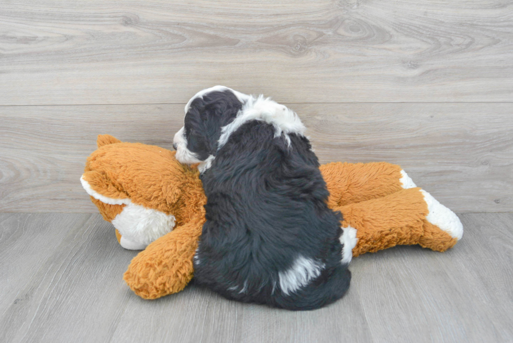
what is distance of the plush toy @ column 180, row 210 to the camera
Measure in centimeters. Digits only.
81.5
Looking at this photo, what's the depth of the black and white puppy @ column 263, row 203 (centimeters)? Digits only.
71.9
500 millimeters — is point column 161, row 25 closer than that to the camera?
nope
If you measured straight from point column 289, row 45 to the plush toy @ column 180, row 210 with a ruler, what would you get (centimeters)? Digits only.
31.9
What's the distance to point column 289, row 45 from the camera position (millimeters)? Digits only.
877
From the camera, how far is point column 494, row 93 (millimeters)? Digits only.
907
